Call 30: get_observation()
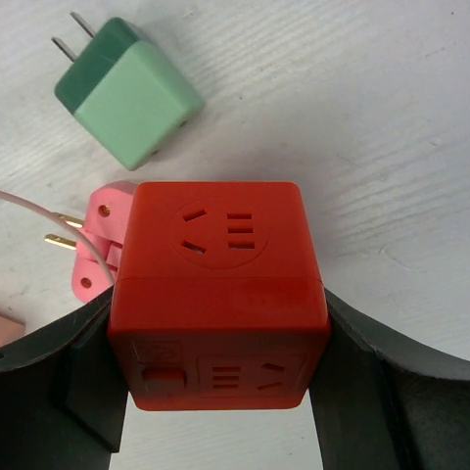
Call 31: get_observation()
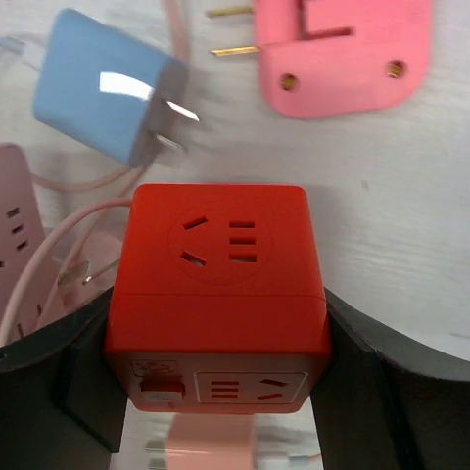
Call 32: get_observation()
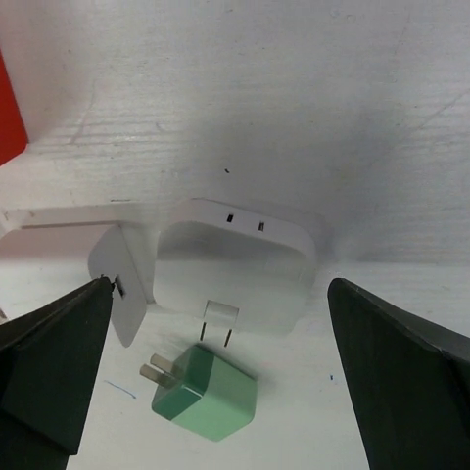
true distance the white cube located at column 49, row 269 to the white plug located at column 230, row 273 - 73 millimeters.
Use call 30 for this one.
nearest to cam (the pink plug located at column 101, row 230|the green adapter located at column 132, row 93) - The green adapter.
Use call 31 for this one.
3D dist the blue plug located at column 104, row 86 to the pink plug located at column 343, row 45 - 81 millimeters.
